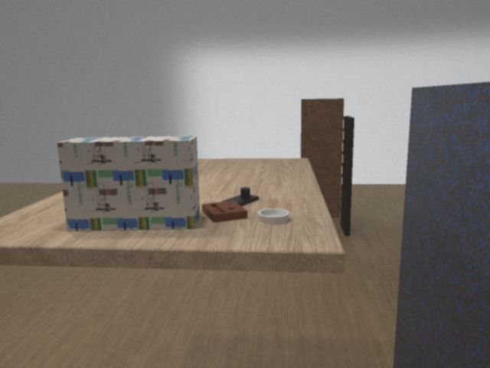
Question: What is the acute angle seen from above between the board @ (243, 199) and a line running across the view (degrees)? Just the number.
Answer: 55

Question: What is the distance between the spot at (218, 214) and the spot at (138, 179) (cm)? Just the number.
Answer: 14.0

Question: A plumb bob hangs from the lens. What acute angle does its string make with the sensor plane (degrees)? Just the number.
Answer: 12

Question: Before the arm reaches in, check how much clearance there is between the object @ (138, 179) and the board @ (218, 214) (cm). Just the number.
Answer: 1.0

